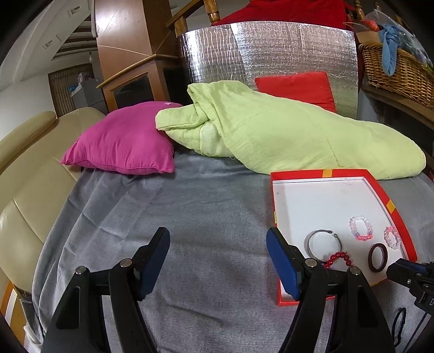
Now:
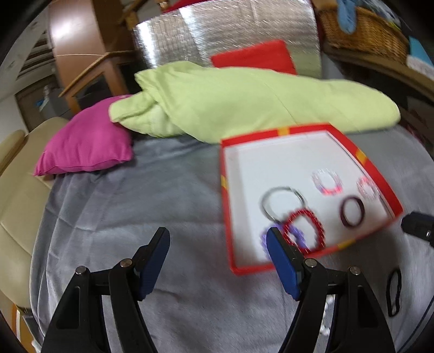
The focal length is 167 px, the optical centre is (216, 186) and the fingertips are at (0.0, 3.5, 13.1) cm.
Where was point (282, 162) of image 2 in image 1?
[325, 204]
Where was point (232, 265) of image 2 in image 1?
[275, 297]
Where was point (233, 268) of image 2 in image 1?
[277, 300]
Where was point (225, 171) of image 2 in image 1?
[274, 205]
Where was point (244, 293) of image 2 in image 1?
[283, 323]
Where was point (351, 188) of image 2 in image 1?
[379, 235]
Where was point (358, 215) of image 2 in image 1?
[382, 261]
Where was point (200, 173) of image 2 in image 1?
[248, 202]
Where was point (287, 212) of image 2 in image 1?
[328, 254]
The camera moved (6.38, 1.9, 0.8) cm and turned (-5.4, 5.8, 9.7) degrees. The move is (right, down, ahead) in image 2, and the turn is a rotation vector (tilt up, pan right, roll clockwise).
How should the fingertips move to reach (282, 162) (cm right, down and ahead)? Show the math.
Same point in image 1: (325, 204)
Lens distortion: too large to triangulate
Estimated depth: about 29.0 cm
Right of the camera: about 12.2 cm
Down from the camera: about -4.5 cm
From the fingertips = (right, down, depth) - fingertips = (12.2, -4.5, 29.0) - (0.0, 3.5, 13.1) = (12.2, -8.0, 15.9) cm
Between the fingers? no
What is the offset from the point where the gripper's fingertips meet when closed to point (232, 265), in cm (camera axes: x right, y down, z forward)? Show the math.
Same point in image 1: (275, 297)
Lens distortion: too large to triangulate
Estimated depth: about 17.2 cm
Right of the camera: about 1.8 cm
Down from the camera: about 8.9 cm
From the fingertips = (right, down, depth) - fingertips = (1.8, 8.9, 17.2) - (0.0, 3.5, 13.1) = (1.8, 5.4, 4.1) cm
Between the fingers? no
